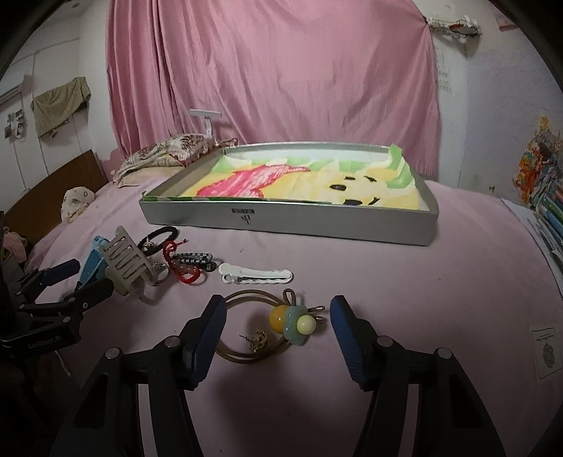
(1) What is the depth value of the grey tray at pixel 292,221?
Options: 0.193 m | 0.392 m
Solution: 0.193 m
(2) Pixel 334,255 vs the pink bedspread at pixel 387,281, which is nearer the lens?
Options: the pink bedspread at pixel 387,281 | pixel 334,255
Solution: the pink bedspread at pixel 387,281
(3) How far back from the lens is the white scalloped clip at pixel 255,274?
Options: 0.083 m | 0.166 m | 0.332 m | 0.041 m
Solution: 0.166 m
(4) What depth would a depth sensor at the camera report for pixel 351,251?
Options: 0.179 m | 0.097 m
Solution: 0.179 m
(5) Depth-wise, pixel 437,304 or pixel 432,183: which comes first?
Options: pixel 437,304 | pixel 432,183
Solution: pixel 437,304
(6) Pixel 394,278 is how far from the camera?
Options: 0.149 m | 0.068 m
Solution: 0.149 m
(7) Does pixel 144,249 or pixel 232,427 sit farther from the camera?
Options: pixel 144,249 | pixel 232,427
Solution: pixel 144,249
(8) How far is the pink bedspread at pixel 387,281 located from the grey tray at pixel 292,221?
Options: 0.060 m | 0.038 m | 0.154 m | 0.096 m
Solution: 0.096 m
